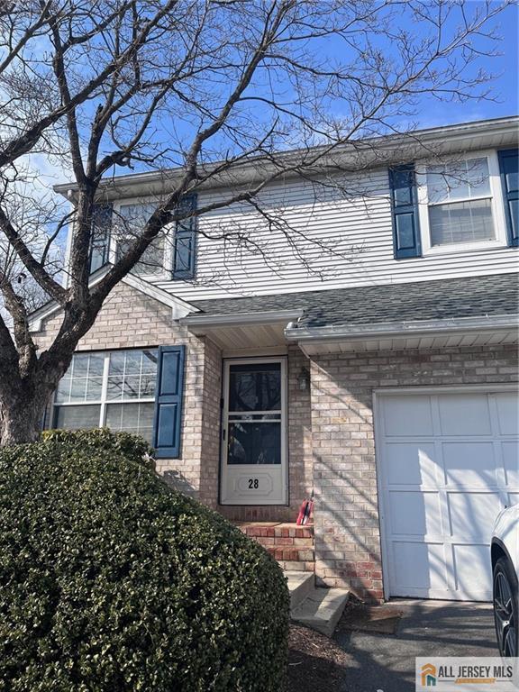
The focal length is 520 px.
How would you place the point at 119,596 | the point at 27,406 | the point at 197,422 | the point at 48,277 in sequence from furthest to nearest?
1. the point at 197,422
2. the point at 48,277
3. the point at 27,406
4. the point at 119,596

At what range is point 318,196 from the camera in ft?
28.2

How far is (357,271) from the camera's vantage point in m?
8.37

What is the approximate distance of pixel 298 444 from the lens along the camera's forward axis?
24.2ft

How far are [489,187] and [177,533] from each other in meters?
7.48

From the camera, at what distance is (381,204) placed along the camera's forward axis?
8.50 meters

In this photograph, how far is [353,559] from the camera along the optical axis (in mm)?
5820

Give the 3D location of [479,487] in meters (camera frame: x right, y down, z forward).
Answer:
(2.48, 1.59, 5.83)

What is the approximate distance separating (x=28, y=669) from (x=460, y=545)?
15.9 feet

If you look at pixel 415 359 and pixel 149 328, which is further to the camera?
pixel 149 328

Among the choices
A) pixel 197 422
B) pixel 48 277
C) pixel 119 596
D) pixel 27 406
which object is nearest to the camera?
pixel 119 596

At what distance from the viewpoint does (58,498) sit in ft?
9.41

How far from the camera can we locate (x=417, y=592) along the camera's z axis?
18.9 feet

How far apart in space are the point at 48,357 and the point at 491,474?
4.89 meters

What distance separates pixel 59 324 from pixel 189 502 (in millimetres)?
5544

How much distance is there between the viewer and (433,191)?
821 centimetres

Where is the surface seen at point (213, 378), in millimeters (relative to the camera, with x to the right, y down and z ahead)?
(-678, 481, 7566)

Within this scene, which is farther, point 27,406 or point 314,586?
point 314,586

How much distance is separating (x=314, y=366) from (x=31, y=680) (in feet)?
15.9

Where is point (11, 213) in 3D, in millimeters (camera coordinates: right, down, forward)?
(-2878, -1541, 6000)

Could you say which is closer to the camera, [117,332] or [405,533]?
[405,533]

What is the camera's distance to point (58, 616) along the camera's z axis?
2348mm

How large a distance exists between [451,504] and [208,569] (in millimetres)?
4153
